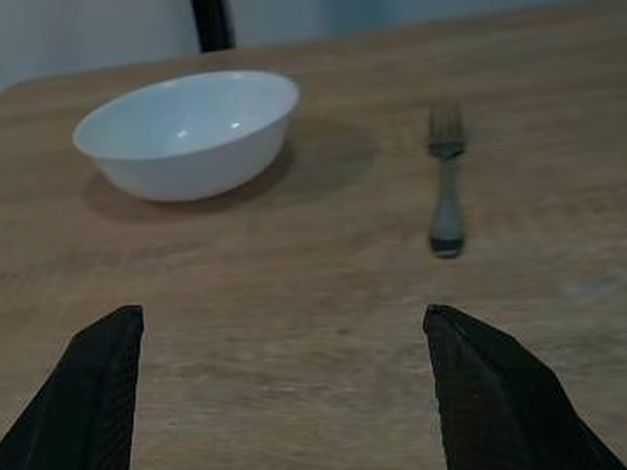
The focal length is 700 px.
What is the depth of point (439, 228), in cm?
34.8
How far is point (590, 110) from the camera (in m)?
0.446
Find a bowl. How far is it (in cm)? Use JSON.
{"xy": [184, 134], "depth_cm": 50.6}
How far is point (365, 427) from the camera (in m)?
0.239
